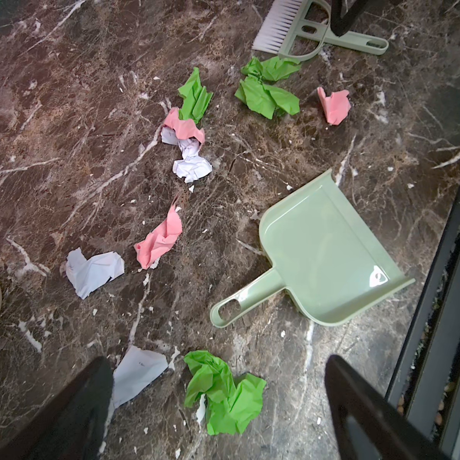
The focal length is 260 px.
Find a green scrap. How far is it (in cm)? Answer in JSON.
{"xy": [221, 392], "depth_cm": 21.1}
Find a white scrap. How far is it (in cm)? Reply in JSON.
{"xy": [138, 374], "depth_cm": 24.1}
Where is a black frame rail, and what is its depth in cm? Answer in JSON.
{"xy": [452, 246], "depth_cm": 26.3}
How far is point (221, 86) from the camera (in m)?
0.340
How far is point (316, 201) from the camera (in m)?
0.283
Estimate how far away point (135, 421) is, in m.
0.240
